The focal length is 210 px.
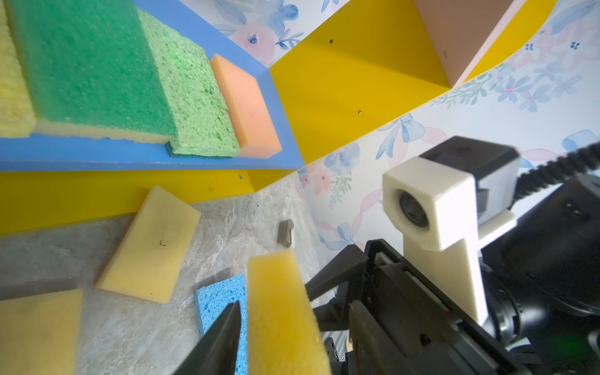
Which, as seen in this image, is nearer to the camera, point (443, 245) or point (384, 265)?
point (443, 245)

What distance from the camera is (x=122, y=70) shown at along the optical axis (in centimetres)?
13.9

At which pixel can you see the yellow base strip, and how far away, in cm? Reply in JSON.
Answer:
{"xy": [97, 194], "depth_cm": 23.0}

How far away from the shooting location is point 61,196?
205 millimetres

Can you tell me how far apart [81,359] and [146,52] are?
0.832ft

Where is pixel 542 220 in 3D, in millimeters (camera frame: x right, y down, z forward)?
(152, 16, 129)

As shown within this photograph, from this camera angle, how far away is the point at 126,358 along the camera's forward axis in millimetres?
213

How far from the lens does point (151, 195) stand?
25.8cm

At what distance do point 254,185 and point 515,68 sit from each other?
2.286 ft

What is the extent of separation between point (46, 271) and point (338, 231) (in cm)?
67.5

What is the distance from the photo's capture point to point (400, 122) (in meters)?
0.649

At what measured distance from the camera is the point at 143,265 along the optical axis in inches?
9.14

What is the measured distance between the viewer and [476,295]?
0.347 ft

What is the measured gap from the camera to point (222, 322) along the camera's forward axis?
0.257 feet

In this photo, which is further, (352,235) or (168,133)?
(352,235)

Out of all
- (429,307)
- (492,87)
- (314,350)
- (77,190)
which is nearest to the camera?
(314,350)

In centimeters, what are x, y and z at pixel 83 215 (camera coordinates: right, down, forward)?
(-21.7, 2.2, 21.5)

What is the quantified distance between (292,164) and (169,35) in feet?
0.733

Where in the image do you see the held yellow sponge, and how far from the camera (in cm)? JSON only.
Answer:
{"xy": [282, 312], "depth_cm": 8.4}
